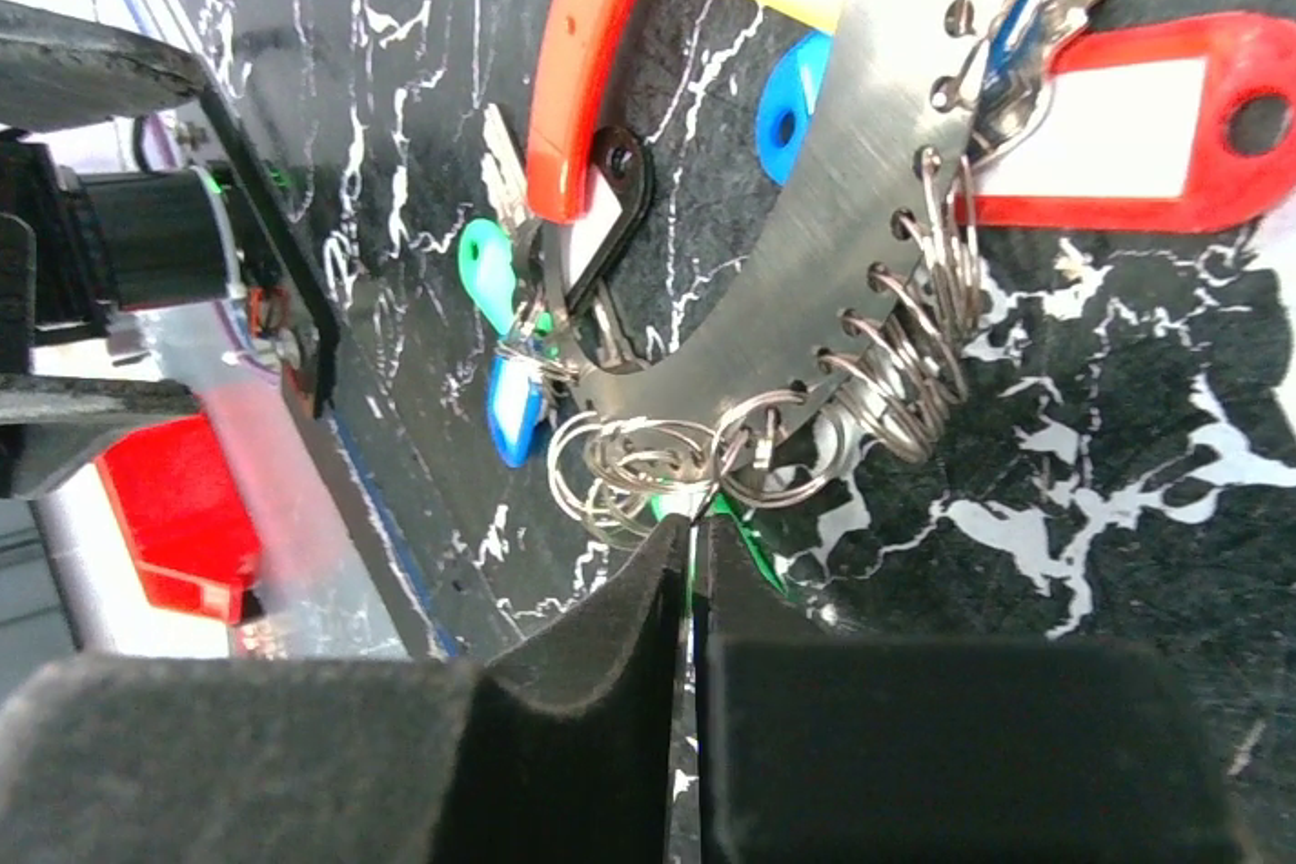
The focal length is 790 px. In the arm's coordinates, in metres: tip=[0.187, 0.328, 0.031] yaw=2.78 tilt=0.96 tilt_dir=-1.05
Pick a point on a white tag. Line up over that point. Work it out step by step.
White tag: pixel (1109, 150)
Going straight down, the gripper lands at: (753, 505)
Error right in the image ≈ 0.064 m
Error up in the image ≈ 0.067 m
Image right, in the arm's axes = (cos(yaw), sin(yaw)) = (cos(2.78), sin(2.78)) = (-0.935, 0.354)
Image up, in the arm's axes = (-sin(yaw), cos(yaw)) = (-0.354, -0.935)
Move = error right · image right + error up · image up = 0.064 · (-0.935, 0.354) + 0.067 · (-0.354, -0.935) = (-0.084, -0.040) m
New position = tip + move = (0.187, 0.328) + (-0.084, -0.040) = (0.103, 0.288) m
Length of the move = √((-0.084)² + (-0.040)²) = 0.093 m
Lined up before the move (within 0.02 m)? 0.093 ≥ 0.02, so no
